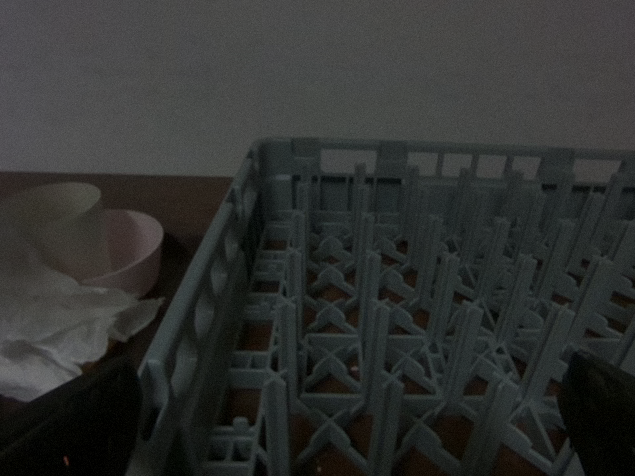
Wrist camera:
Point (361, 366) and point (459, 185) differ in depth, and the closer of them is point (361, 366).
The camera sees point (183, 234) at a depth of 47.6cm.
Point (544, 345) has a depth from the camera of 25.1cm.
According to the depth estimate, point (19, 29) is 52.9cm from the camera.
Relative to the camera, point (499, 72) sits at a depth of 52.0cm.
